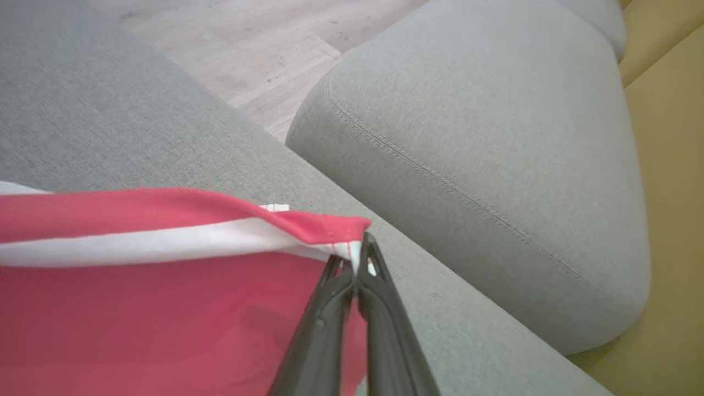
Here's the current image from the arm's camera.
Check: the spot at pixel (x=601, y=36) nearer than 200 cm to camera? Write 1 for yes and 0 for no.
1
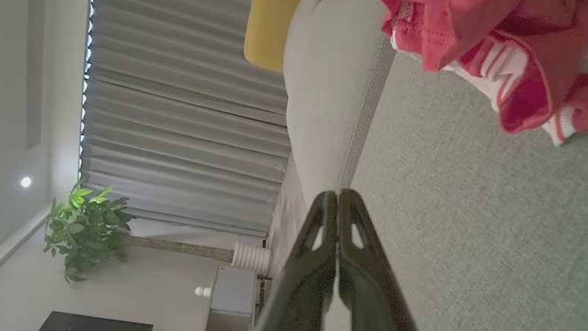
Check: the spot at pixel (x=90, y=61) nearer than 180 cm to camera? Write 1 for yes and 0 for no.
0
